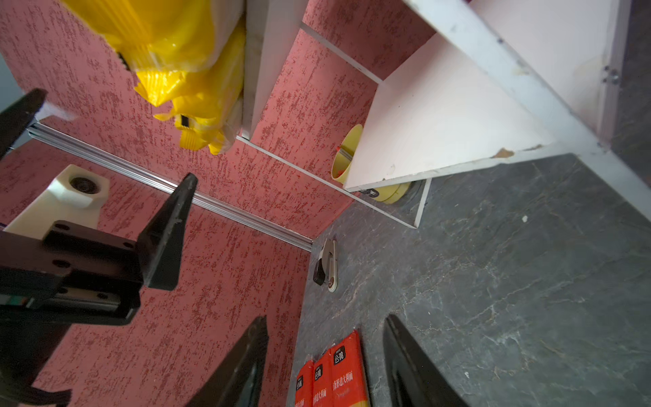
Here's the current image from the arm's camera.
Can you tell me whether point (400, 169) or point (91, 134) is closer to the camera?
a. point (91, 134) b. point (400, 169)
b. point (400, 169)
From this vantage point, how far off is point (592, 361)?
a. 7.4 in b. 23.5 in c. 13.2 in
a. 7.4 in
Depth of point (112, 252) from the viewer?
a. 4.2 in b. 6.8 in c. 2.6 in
b. 6.8 in
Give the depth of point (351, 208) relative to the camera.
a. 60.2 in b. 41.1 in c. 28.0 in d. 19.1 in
c. 28.0 in
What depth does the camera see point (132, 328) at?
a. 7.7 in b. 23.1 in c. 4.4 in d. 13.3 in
b. 23.1 in
